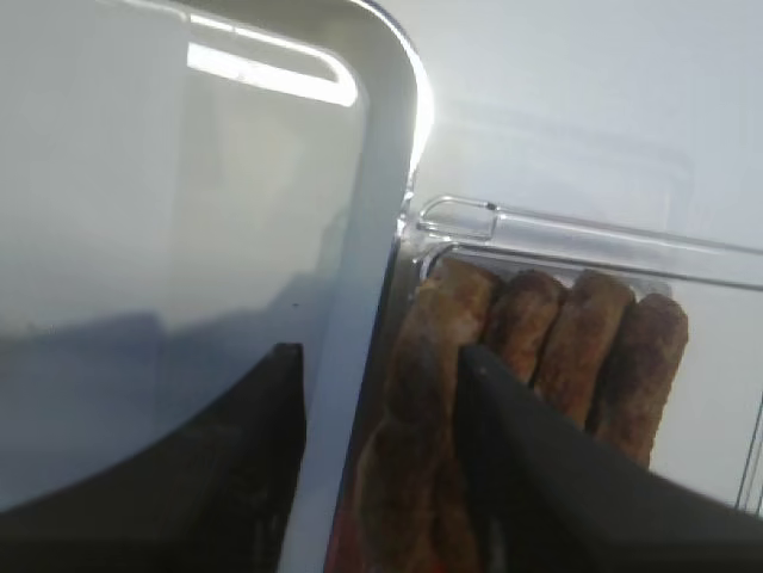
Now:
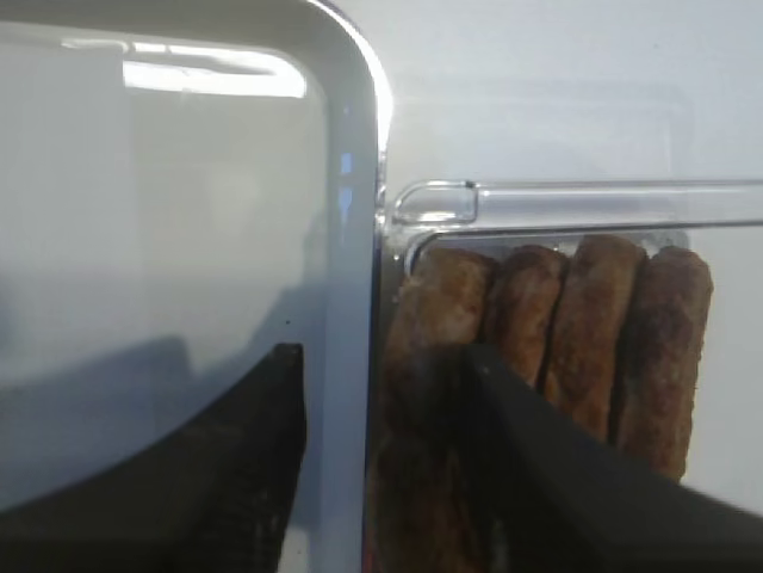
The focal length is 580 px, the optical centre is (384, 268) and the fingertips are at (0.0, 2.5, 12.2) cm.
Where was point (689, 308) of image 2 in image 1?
[667, 351]
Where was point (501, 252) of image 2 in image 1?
[505, 273]
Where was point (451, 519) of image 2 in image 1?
[430, 504]
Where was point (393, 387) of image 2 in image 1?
[399, 374]
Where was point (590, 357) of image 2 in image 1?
[575, 379]
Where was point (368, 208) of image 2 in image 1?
[393, 211]
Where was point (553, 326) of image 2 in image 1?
[546, 346]
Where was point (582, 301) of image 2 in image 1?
[575, 328]
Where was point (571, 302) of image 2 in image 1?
[565, 327]
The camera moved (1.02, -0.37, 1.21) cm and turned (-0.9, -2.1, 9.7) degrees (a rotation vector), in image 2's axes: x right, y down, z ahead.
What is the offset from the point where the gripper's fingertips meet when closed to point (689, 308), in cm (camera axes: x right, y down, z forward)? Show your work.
Match in image 1: (667, 351)
Lens distortion: small
Without the rotation = (667, 351) rotated by (0.9, 2.1, -9.7) degrees = (703, 292)
Disparity in y = 292 - 308 = -16 px
Pixels from centre = 292 - 268 = 24 px
Depth = (focal length · move down - pixels from centre · move ahead) / disparity = (580 · (-0.37) - 24 · 1.21) / (-16) = (-214.6 - 29.04) / (-16) = -243.64 / (-16) = 15.2 cm
Right of the camera = (x - centre x) · depth / focal length = (689 - 384) · 15.2 / 580 = 8.0 cm
Down from the camera = (y - centre y) · depth / focal length = (308 - 268) · 15.2 / 580 = 1.0 cm
Offset = (right, down, depth) - fingertips = (8.0, 1.0, 15.2) - (0.0, 2.5, 12.2) = (8.0, -1.5, 3.0) cm
Between the fingers? no
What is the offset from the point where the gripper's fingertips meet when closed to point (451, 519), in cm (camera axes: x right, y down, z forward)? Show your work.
Match in image 1: (430, 504)
Lens distortion: small
Without the rotation = (430, 504) rotated by (0.9, 2.1, -9.7) degrees = (489, 482)
Disparity in x = 489 - 451 = 38 px
Pixels from centre = 489 - 384 = 105 px
Depth = (focal length · move right - pixels from centre · move ahead) / disparity = (580 · 1.02 - 105 · 1.21) / 38 = (591.6 - 127.05) / 38 = 464.55 / 38 = 12.2 cm
Right of the camera = (x - centre x) · depth / focal length = (451 - 384) · 12.2 / 580 = 1.4 cm
Down from the camera = (y - centre y) · depth / focal length = (519 - 268) · 12.2 / 580 = 5.3 cm
Offset = (right, down, depth) - fingertips = (1.4, 5.3, 12.2) - (0.0, 2.5, 12.2) = (1.4, 2.8, 0.0) cm
Between the fingers? no
